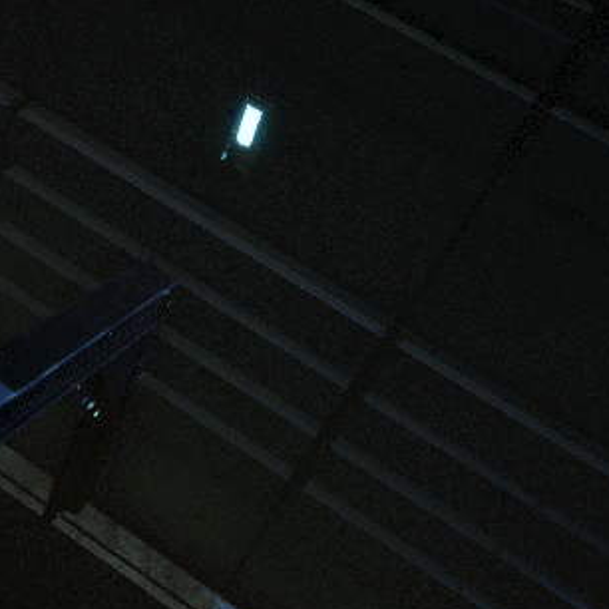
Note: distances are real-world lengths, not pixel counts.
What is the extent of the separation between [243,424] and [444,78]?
17.7ft

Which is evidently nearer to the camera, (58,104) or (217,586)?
(58,104)

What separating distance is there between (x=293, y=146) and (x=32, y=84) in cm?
383

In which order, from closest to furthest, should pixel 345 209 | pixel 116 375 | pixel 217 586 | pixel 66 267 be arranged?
pixel 345 209 → pixel 116 375 → pixel 66 267 → pixel 217 586

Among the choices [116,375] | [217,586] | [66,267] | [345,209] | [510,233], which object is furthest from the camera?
[217,586]

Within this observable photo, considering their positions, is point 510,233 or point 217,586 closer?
point 510,233

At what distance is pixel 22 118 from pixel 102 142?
1087 millimetres

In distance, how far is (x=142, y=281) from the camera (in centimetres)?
826

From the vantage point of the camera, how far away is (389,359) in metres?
8.11

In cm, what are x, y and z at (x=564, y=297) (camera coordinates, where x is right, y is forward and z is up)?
(293, 731, 9)

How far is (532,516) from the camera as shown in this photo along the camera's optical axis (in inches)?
326

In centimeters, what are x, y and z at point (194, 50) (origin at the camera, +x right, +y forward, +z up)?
(-135, 759, 309)

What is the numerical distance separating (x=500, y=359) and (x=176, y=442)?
5.00 m

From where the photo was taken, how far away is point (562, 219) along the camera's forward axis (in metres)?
7.00

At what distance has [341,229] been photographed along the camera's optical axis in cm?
786

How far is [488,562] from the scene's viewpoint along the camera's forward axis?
876cm

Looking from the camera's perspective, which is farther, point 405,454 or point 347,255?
point 405,454

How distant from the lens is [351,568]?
989 centimetres

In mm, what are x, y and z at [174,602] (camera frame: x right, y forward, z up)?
(-2125, 10411, -4803)

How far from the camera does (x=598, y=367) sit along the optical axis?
750 cm

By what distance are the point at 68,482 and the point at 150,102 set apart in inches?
238

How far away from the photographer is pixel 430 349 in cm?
812

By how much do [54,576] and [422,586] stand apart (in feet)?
18.3
